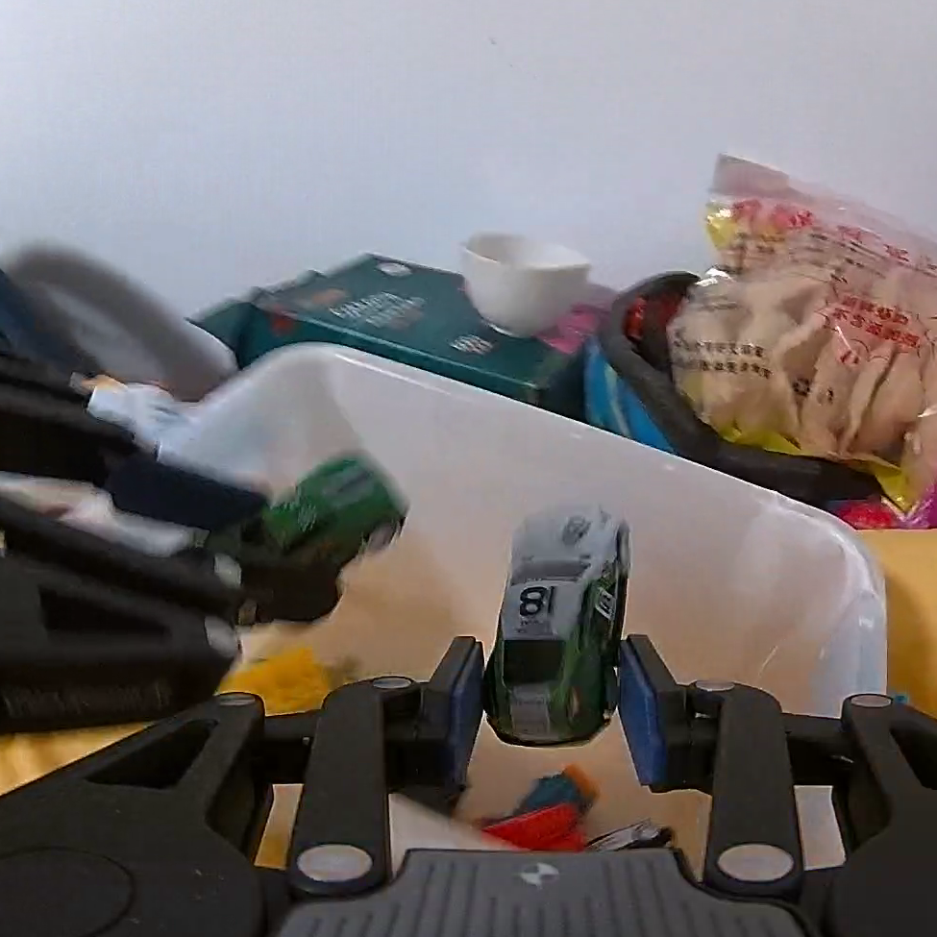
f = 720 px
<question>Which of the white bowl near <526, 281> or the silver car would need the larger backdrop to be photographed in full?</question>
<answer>the white bowl</answer>
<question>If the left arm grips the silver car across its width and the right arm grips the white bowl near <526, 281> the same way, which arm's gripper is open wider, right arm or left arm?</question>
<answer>right arm</answer>
